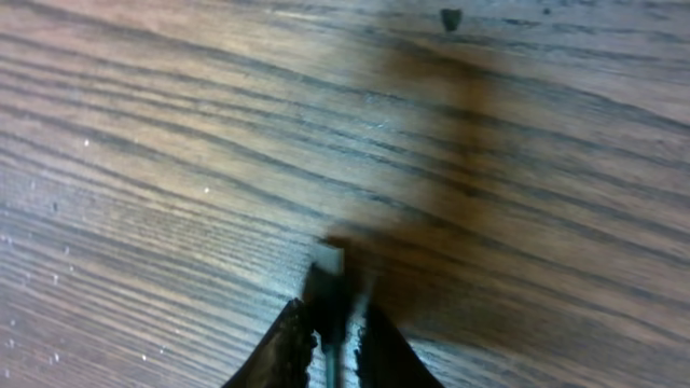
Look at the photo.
**Question:** Depth estimate for the spot at pixel (113, 207), please.
**Answer:** 104 millimeters.

**Question:** camera to the spot at pixel (38, 249) distance pls
**Answer:** 116 millimeters.

**Question:** Give me the depth of the spot at pixel (465, 155).
**Answer:** 78 millimeters.

**Question:** Next, the distance between the spot at pixel (405, 330) and the spot at pixel (38, 249).
**Answer:** 123 millimeters.

**Question:** In terms of distance from the camera, does the spot at pixel (53, 163) exceed the spot at pixel (302, 364)? Answer yes or no.
**Answer:** Yes.

